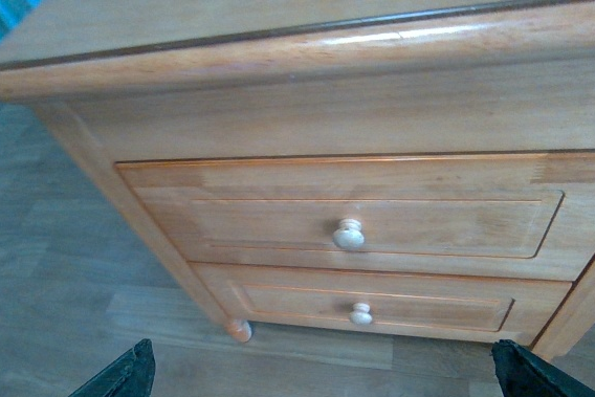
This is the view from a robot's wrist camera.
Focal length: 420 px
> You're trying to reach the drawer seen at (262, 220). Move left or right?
Left
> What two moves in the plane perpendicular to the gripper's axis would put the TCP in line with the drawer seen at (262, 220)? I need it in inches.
Left by 1.0 in, down by 3.4 in
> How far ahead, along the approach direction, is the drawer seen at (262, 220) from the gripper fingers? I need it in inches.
10.0 in
